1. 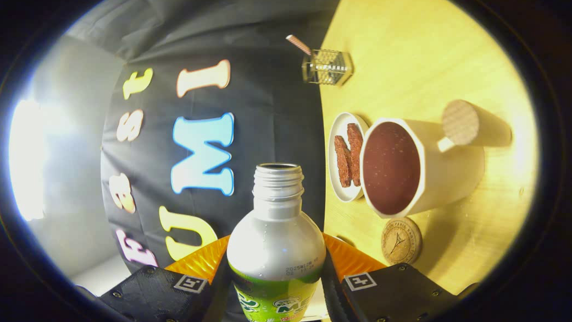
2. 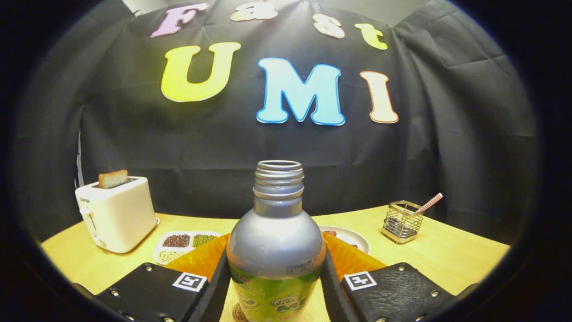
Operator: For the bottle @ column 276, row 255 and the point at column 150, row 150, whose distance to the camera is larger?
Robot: the point at column 150, row 150
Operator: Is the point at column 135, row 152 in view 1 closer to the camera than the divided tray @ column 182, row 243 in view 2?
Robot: no
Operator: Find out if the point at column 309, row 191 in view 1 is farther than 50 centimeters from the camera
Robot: yes
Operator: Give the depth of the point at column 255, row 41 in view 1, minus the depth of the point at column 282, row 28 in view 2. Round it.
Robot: 10 centimeters
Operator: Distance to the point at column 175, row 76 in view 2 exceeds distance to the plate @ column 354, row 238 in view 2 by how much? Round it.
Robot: ~14 centimeters
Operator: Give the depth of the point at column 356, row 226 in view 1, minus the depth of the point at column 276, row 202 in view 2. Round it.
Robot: 25 centimeters
